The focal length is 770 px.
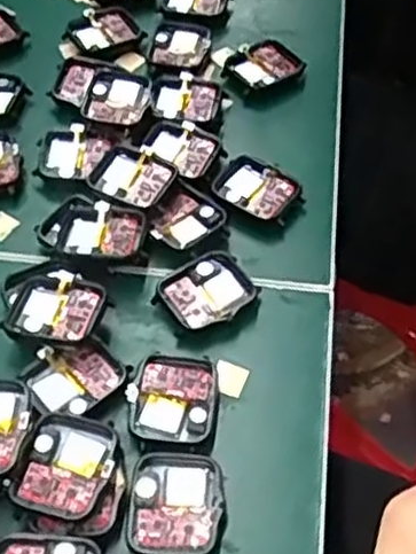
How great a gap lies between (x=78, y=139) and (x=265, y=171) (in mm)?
108

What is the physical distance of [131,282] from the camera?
1.294 feet

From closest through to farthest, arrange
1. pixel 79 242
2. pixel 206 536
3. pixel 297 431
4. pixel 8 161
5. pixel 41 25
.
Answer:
pixel 206 536 → pixel 297 431 → pixel 79 242 → pixel 8 161 → pixel 41 25

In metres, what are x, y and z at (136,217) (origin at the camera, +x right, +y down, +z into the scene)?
(-0.037, -0.031, 0.397)

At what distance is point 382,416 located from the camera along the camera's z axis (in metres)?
1.166

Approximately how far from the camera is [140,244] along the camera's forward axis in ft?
1.276

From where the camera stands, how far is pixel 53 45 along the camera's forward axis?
500 millimetres

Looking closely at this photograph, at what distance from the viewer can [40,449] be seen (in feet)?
1.052

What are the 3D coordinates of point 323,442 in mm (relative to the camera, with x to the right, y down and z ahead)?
(52, 74, 341)

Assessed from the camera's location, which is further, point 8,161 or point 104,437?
point 8,161

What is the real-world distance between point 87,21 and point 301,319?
0.253 metres

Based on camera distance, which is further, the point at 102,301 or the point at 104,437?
the point at 102,301

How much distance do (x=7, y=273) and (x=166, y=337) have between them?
88 millimetres

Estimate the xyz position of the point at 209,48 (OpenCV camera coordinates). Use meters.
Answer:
(0.001, -0.143, 0.486)

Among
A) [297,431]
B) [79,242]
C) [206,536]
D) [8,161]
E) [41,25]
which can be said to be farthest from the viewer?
[41,25]

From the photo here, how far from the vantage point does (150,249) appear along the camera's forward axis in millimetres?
393

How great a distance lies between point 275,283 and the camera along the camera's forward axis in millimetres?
391

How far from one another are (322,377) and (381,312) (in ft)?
1.591

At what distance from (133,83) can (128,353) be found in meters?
0.174

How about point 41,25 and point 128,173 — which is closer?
point 128,173

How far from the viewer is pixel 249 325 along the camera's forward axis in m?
0.379

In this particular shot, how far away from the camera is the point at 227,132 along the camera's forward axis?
0.450 m
